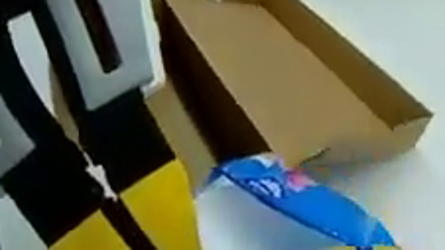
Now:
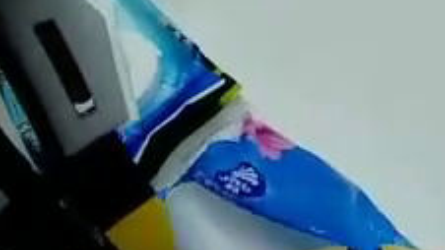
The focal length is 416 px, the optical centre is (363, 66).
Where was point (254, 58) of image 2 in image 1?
out of view
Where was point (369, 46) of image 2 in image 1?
out of view
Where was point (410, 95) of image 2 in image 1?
out of view
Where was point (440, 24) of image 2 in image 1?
out of view
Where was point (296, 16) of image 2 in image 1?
out of view
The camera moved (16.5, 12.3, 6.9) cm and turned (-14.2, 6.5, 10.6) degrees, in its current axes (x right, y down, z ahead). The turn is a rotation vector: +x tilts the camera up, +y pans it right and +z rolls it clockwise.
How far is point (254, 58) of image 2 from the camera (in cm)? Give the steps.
Match in image 1: out of view, so can't triangulate
Estimated depth ~ 24.4 cm
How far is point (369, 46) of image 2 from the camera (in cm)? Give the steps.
Match in image 1: out of view, so can't triangulate
Estimated depth ~ 25.1 cm
